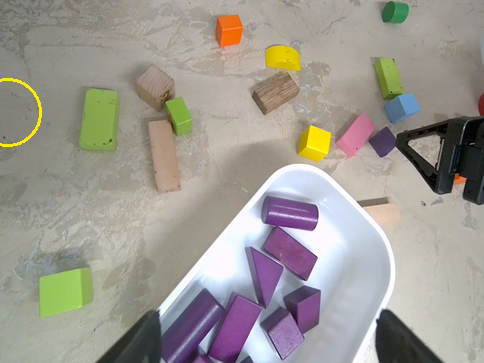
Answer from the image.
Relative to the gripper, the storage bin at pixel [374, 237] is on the right.
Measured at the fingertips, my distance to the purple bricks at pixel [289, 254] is 19.5 cm.
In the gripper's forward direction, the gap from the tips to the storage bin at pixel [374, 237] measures 15.4 cm.
